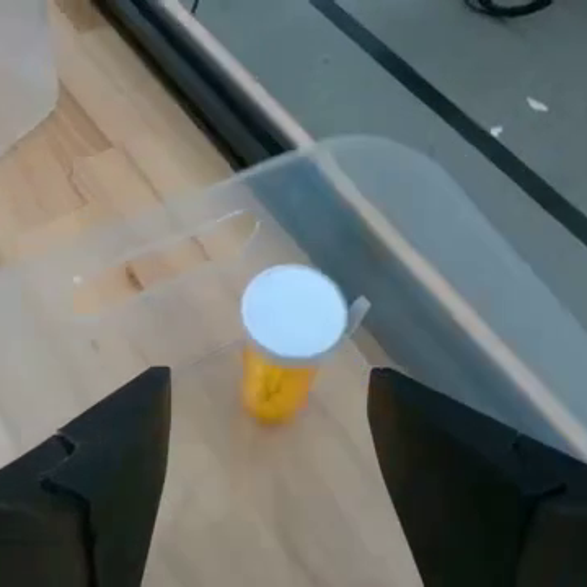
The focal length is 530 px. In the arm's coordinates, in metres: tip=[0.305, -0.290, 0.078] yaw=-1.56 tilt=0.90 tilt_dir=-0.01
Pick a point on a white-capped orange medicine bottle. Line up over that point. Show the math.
White-capped orange medicine bottle: at (282, 344)
Where the gripper would land: (252, 467)
Gap right in the image: about 0.003 m
Gap up in the image: about 0.012 m
Image right, in the arm's axes = (cos(yaw), sin(yaw)) = (cos(-1.56), sin(-1.56)) = (0.011, -1.000)
Image up, in the arm's axes = (-sin(yaw), cos(yaw)) = (1.000, 0.011)
Move = gap right * image right + gap up * image up = 0.003 * (0.011, -1.000) + 0.012 * (1.000, 0.011) = (0.012, -0.003) m
Target = tip + move = (0.305, -0.290) + (0.012, -0.003) = (0.317, -0.293) m
Distance to move = sqrt(0.012^2 + (-0.003)^2) = 0.012 m
Lined up already (within 0.02 m)? 0.012 < 0.02, so yes
